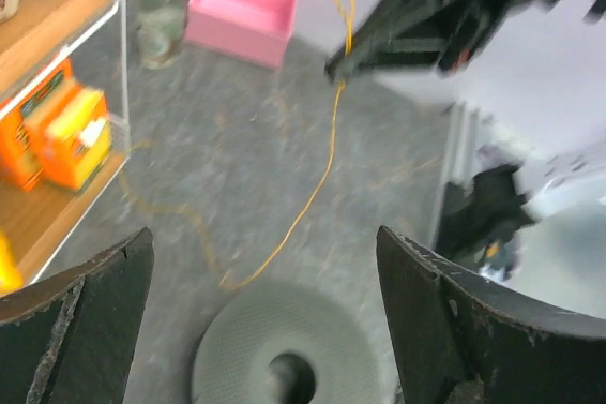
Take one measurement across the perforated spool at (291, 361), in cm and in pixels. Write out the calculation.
Real size ~ 19.4 cm
Edge pixels: (195, 361), (375, 361)
Size in pixels = 375 - 195 = 180 px
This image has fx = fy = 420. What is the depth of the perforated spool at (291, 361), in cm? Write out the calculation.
Depth = focal length * real size / size in pixels = 420 * 19.4 / 180 = 45.3 cm
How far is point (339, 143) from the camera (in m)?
0.69
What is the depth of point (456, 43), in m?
0.28
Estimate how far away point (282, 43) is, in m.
0.68
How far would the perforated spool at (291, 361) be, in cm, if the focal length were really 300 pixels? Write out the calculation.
Depth = focal length * real size / size in pixels = 300 * 19.4 / 180 = 32.3 cm
